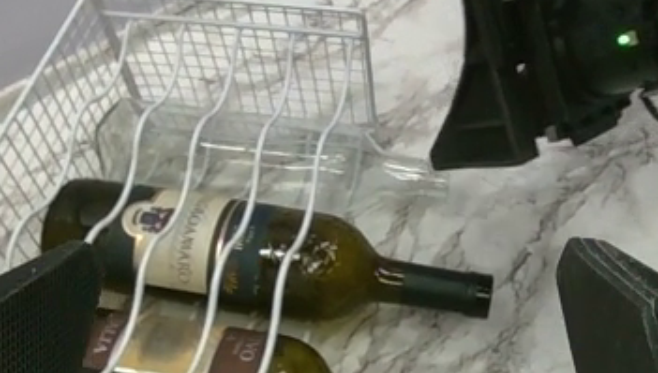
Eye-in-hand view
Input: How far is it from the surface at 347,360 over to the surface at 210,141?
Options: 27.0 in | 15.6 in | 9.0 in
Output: 9.0 in
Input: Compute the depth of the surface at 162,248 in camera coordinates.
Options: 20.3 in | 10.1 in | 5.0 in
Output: 20.3 in
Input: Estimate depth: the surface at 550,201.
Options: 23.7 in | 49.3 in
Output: 23.7 in
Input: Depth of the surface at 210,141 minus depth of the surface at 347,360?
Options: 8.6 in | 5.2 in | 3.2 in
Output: 5.2 in
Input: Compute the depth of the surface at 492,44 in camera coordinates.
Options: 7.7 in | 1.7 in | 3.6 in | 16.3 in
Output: 16.3 in
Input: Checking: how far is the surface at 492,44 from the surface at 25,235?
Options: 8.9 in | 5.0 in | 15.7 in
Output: 15.7 in
